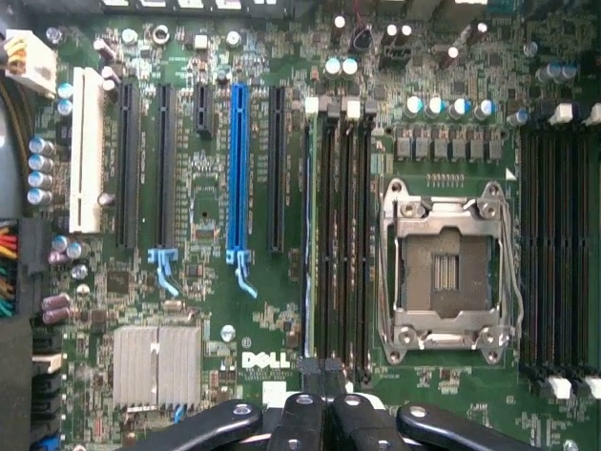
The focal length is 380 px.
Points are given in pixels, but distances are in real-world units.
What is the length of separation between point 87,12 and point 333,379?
0.767ft

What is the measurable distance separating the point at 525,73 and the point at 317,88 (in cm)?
12.3

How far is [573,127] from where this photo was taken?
0.205 meters

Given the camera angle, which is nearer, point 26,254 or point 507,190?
point 26,254

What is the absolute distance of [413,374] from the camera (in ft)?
0.690

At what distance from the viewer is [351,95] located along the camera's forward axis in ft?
0.707

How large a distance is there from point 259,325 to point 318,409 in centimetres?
12.0

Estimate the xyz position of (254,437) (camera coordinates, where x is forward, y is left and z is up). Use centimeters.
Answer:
(8.6, 1.1, -4.9)

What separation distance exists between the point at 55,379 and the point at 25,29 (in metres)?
0.194

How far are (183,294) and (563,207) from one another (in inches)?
8.75

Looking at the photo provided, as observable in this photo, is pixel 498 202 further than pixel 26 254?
Yes

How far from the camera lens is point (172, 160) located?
0.209m

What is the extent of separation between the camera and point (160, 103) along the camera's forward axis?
20.3cm

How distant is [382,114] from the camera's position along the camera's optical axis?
0.215 m

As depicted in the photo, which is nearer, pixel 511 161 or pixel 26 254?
pixel 26 254

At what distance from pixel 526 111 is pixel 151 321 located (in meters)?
0.247

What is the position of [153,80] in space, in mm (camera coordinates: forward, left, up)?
(213, 84, 82)

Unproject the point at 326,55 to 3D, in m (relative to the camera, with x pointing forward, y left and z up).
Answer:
(0.216, -0.015, 0.097)

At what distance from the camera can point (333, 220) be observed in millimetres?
210

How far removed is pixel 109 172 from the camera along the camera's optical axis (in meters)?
0.210

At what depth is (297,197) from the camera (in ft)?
0.697
